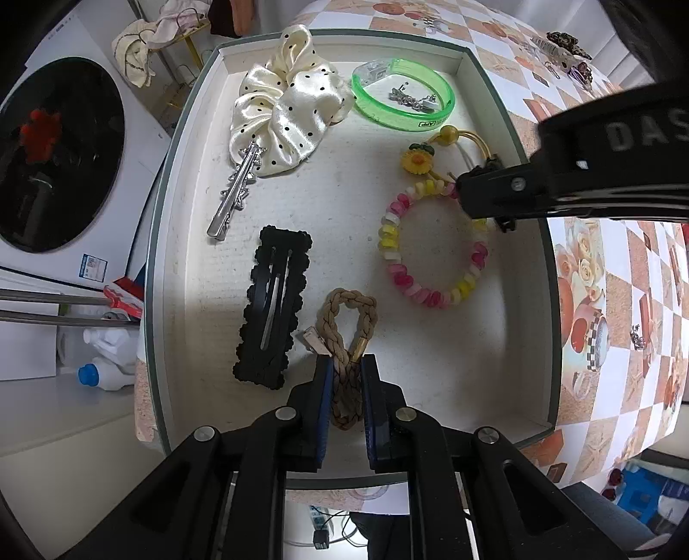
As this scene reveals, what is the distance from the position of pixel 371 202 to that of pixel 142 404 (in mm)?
199

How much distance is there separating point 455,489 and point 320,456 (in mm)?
39

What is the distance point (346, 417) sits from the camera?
123mm

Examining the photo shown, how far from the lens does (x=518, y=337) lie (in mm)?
139

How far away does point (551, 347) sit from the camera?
0.112m

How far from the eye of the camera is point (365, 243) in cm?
13.8

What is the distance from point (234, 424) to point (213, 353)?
0.137ft

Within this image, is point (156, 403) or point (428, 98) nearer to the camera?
point (156, 403)

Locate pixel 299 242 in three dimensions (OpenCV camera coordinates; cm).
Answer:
(-2.4, -2.6, 12.9)

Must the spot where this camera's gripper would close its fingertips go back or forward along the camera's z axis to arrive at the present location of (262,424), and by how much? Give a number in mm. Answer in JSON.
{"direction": "back", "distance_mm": 61}

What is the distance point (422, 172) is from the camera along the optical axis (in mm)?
138

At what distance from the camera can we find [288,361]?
0.131m

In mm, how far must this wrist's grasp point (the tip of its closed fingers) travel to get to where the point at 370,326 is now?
22

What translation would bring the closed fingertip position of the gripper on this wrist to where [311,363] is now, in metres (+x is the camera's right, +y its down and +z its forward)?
(-0.018, 0.000, 0.001)

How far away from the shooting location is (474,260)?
0.135 meters

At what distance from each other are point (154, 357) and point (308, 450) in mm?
89

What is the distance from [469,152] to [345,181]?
92 millimetres

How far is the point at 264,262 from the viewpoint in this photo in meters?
0.129

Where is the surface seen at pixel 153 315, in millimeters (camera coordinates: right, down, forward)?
(-93, 10, 103)

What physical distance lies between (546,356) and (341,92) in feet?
0.619

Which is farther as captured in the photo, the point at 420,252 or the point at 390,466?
the point at 420,252

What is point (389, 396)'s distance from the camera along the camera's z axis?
0.291 feet

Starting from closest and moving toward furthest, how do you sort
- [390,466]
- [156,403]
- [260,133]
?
[390,466] < [156,403] < [260,133]

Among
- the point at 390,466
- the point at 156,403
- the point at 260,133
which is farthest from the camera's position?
the point at 260,133

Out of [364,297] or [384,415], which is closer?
[384,415]

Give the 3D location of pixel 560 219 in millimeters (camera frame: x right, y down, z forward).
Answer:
(169, -59, 154)

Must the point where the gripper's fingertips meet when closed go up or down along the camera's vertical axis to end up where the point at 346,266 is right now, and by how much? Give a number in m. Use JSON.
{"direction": "up", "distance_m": 0.049}
